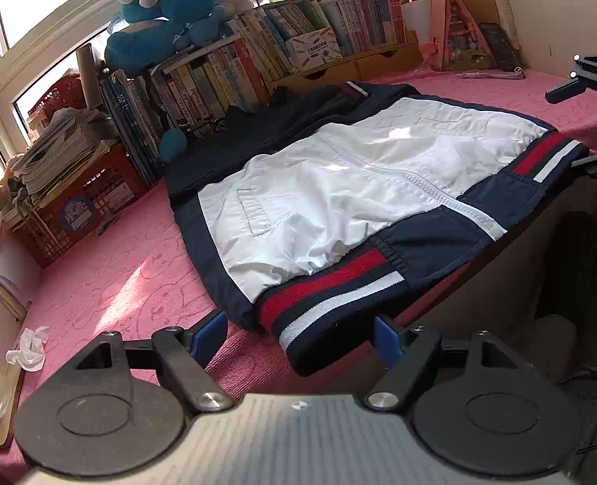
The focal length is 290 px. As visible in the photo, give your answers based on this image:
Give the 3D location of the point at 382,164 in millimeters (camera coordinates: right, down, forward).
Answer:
(86, -80, 280)

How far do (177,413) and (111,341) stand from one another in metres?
0.048

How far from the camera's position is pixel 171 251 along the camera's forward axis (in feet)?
1.098

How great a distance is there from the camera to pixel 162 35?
0.484m

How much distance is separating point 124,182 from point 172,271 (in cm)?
40.2

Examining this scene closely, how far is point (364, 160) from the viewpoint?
0.996ft

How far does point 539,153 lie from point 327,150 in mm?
256

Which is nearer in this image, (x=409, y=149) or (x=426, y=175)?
(x=426, y=175)

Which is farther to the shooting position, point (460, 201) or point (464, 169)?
point (464, 169)

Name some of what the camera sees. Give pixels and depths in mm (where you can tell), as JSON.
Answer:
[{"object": "pink bed cover", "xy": [116, 273], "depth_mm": 350}, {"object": "crumpled white tissue", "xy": [27, 347]}]

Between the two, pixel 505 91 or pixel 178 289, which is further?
pixel 505 91

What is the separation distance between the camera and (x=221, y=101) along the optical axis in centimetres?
63.9

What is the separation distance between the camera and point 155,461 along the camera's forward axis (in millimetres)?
37

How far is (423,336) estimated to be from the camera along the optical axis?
0.091m

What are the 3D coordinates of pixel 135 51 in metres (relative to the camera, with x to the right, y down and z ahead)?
(-0.361, -0.424, 0.465)

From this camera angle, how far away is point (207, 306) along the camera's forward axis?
0.776ft

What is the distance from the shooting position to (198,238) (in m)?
0.293

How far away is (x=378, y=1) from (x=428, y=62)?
244mm
